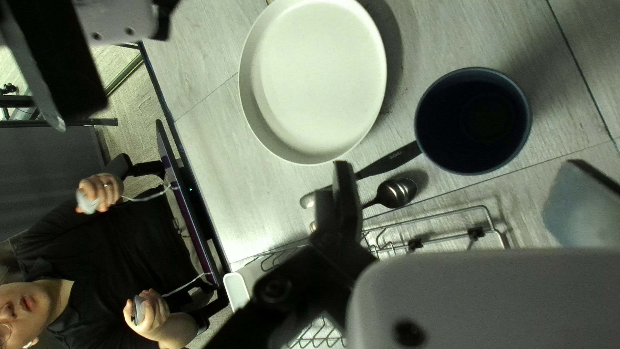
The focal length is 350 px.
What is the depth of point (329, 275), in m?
0.10
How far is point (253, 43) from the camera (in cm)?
55.0
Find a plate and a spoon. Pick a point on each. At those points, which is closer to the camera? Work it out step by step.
Plate: at (313, 67), depth ≈ 51.6 cm
Spoon: at (397, 189), depth ≈ 44.9 cm
Depths: 44.9 < 51.6
Closer: spoon
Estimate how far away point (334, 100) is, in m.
0.51
